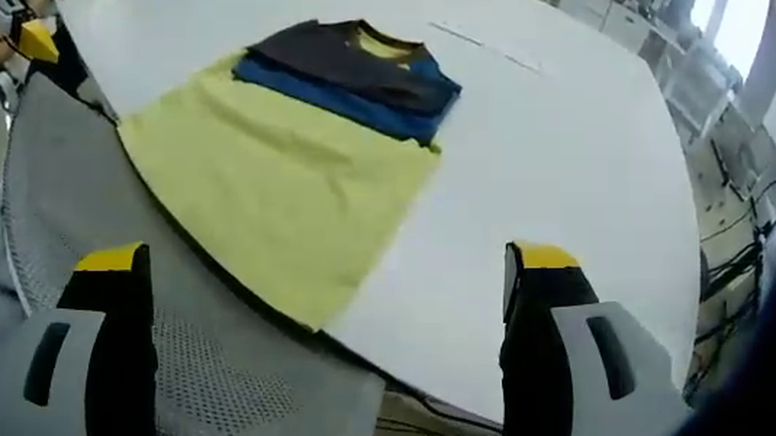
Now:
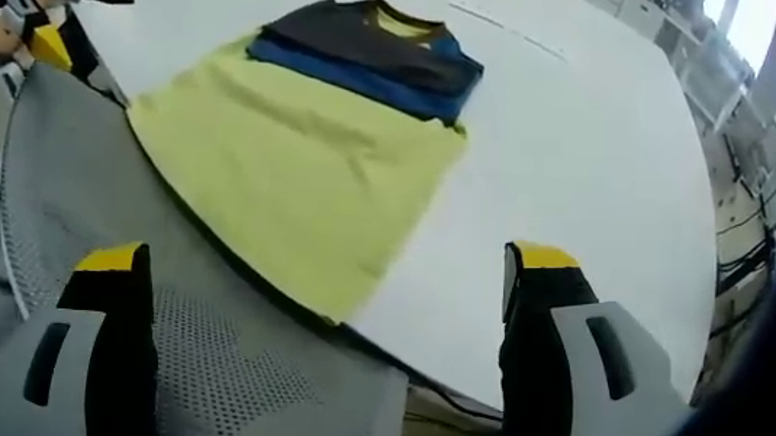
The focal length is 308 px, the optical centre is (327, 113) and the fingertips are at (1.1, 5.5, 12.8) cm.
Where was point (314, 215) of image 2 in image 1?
[294, 230]
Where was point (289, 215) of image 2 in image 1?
[271, 229]
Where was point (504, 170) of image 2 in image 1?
[478, 186]
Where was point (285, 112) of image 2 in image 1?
[267, 131]
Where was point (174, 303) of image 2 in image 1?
[165, 311]
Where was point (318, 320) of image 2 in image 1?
[298, 328]
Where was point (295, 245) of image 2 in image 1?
[276, 258]
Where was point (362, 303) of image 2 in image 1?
[339, 312]
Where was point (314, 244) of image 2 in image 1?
[294, 257]
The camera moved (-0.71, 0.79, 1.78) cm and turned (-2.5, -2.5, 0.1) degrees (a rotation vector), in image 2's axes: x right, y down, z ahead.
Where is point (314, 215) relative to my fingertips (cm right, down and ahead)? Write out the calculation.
Same point in image 1: (294, 230)
Lens distortion: small
With the camera's turn undone = (294, 230) rotated by (2.5, 2.5, -0.1) degrees = (308, 215)
Disparity in x = 308 − 314 = -6 px, too small to triangulate
Depth ≈ 26.0 cm
Right of the camera ≈ -1.2 cm
Down from the camera ≈ 8.9 cm
From the fingertips = (right, down, depth) − fingertips = (-1.2, 8.9, 26.0) − (1.1, 5.5, 12.8) = (-2.3, 3.4, 13.2) cm
Would closing now pinch that exact spot? no
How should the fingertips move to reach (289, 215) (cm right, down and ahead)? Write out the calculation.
Same point in image 1: (271, 229)
Lens distortion: small
With the camera's turn undone = (271, 229) rotated by (2.5, 2.5, -0.1) degrees = (286, 213)
Disparity in x = 286 − 289 = -3 px, too small to triangulate
Depth ≈ 26.0 cm
Right of the camera ≈ -3.3 cm
Down from the camera ≈ 9.0 cm
From the fingertips = (right, down, depth) − fingertips = (-3.3, 9.0, 26.0) − (1.1, 5.5, 12.8) = (-4.4, 3.5, 13.2) cm
Would closing now pinch that exact spot? no
